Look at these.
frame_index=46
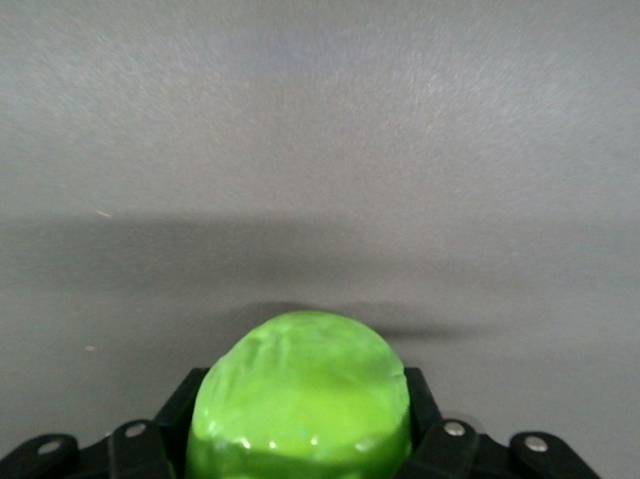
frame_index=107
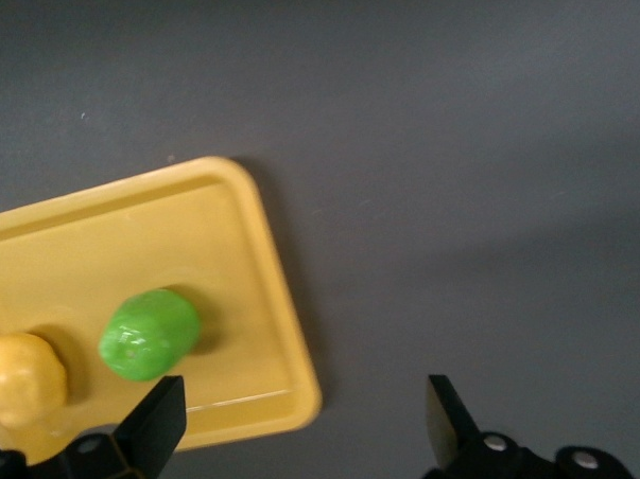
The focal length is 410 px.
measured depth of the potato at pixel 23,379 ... 360 millimeters.
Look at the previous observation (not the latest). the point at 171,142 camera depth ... 168 millimeters.
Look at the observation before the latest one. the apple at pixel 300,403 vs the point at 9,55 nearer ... The apple at pixel 300,403.
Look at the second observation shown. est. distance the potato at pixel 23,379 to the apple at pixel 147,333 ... 144 millimeters.
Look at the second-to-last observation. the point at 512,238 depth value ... 173 millimeters.
